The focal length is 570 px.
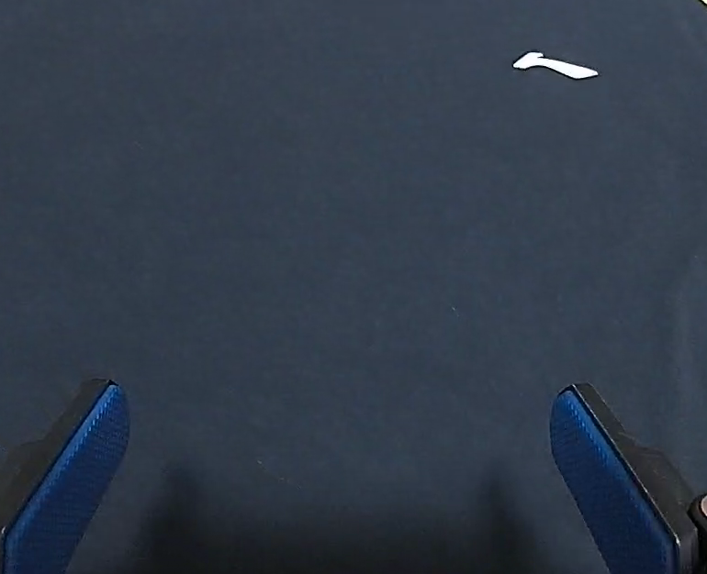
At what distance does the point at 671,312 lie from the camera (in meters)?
0.20

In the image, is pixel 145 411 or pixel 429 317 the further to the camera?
pixel 429 317

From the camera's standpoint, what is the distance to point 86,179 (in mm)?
213

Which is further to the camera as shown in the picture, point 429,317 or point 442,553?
point 429,317

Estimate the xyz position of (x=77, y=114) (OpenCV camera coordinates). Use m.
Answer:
(-0.127, -0.077, 0.229)

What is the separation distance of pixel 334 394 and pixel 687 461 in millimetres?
129

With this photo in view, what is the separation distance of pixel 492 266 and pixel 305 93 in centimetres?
11.2

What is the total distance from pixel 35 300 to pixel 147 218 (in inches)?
2.14

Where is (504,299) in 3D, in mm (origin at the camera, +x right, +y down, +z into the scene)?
(54, 5, 200)

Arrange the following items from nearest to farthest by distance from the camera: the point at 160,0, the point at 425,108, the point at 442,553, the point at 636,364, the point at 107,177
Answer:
1. the point at 442,553
2. the point at 636,364
3. the point at 107,177
4. the point at 425,108
5. the point at 160,0

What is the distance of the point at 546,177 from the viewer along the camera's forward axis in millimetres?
224

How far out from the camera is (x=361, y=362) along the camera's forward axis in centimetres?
18.8

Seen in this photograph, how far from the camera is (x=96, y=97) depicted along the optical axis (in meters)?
0.23

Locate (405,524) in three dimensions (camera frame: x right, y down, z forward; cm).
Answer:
(1.6, 7.4, 16.5)

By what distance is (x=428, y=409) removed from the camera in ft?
0.59

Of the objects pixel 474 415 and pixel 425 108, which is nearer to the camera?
pixel 474 415

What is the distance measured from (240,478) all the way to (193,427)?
2.3cm

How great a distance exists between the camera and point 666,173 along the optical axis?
0.750ft

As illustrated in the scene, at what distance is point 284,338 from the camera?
19.0 cm

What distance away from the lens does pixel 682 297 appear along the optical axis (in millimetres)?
200

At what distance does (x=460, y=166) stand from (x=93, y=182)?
15.2cm

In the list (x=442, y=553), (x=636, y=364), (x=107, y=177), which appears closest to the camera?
(x=442, y=553)
